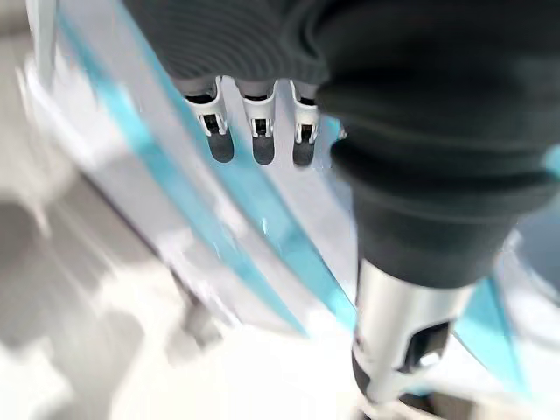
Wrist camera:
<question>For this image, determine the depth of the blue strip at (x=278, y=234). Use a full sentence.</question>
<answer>The z-distance from the camera to the blue strip at (x=278, y=234) is 25 cm.</answer>
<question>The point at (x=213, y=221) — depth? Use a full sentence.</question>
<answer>The point at (x=213, y=221) has a depth from the camera of 31 cm.</answer>
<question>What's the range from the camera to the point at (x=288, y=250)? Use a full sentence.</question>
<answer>In camera coordinates, the point at (x=288, y=250) has a depth of 26 cm.</answer>
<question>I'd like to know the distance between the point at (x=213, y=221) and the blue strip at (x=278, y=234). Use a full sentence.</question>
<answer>The blue strip at (x=278, y=234) lies at a distance from the point at (x=213, y=221) of about 9 cm.</answer>
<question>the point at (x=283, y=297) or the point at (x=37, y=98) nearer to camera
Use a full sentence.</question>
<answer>The nearer to the camera, of the point at (x=283, y=297) and the point at (x=37, y=98), is the point at (x=283, y=297).</answer>
